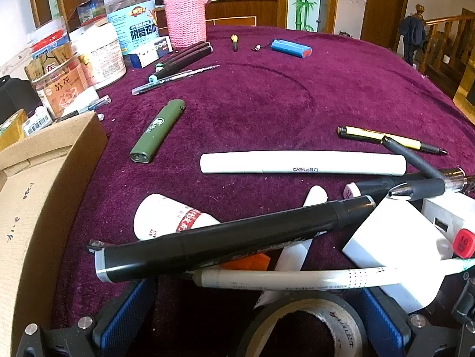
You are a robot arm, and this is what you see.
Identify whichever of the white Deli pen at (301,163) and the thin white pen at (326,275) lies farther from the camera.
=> The farther one is the white Deli pen.
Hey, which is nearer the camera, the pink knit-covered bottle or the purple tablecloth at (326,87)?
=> Should be the purple tablecloth.
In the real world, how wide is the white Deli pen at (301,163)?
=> Somewhere near 1.6 cm.
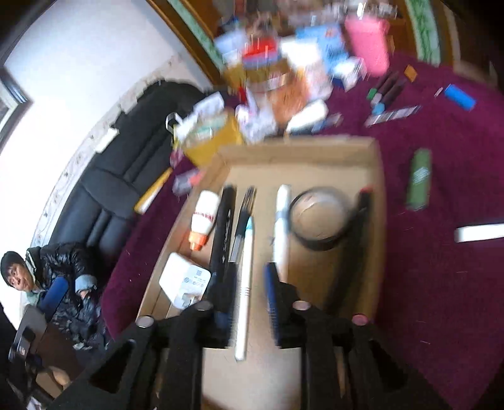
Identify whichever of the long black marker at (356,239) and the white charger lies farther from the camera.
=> The farther one is the white charger.
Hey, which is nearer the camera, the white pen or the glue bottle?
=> Should be the white pen.
